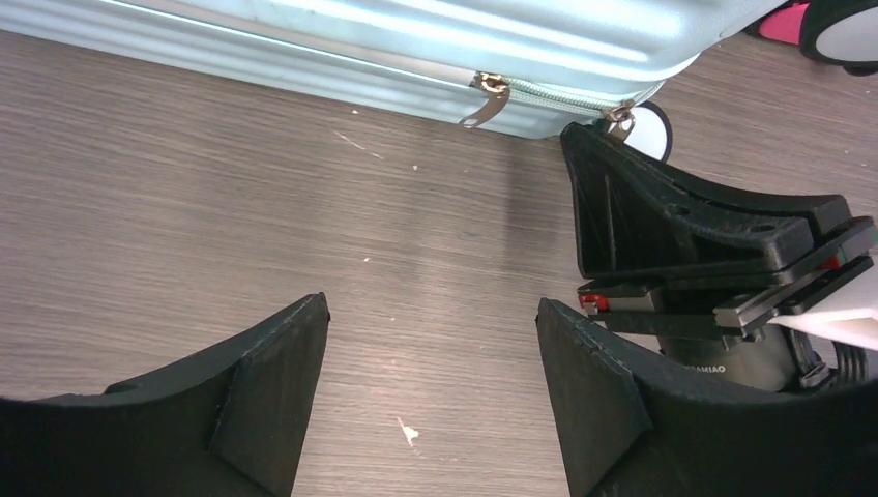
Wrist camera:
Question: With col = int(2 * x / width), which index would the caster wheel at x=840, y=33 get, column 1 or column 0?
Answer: column 1

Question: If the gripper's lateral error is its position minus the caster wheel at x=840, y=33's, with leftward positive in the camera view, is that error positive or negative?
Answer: positive

